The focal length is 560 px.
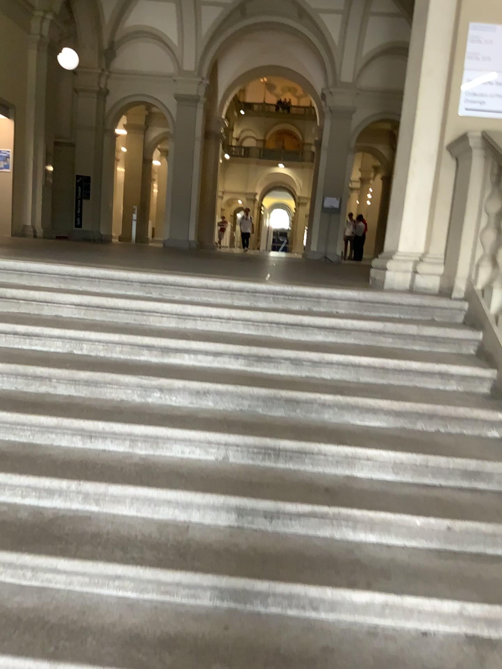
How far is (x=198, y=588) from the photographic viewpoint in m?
1.92

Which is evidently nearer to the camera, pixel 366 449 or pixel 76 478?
pixel 76 478

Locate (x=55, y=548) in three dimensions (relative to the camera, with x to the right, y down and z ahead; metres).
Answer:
(-0.69, 0.79, 1.98)

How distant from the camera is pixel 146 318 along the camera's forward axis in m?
3.27

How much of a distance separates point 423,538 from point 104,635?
4.00 feet

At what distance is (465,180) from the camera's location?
3.54 meters

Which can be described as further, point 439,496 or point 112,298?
point 112,298

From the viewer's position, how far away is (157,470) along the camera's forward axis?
2338 millimetres

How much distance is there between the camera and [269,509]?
2217 mm

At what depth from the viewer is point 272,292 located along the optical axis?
3.53 metres

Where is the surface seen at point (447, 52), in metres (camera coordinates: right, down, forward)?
(1.39, -1.93, 3.93)

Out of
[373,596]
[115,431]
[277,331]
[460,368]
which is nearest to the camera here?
[373,596]

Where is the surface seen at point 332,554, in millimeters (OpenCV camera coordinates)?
(304, 842, 2072)

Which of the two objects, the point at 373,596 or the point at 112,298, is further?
the point at 112,298

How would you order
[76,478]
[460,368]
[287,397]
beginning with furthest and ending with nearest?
[460,368] > [287,397] > [76,478]

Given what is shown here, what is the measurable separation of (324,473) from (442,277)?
201 cm

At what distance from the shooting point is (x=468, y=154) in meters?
3.52

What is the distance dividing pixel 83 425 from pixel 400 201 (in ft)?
9.38

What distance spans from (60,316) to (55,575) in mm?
1626

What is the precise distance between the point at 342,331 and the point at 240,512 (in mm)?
1390

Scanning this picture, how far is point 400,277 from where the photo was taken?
4031 millimetres

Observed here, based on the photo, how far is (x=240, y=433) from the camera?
2.60 meters

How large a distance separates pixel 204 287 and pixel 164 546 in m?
1.78
